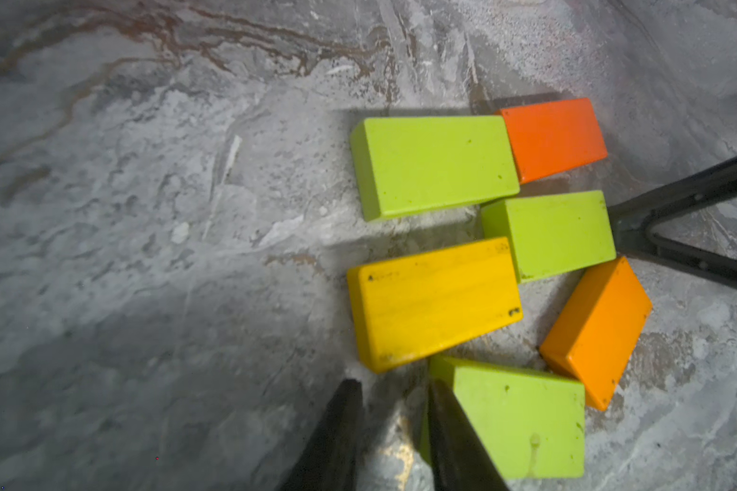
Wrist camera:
The green block near 428,164 sits 7 cm from the gripper's fingertips.
Measured from the camera, the green brick near 523,407 is 10 cm away.
The yellow block near 428,300 sits 10 cm from the camera.
To bring the tool in line with the yellow block near 428,300, nudge it right.
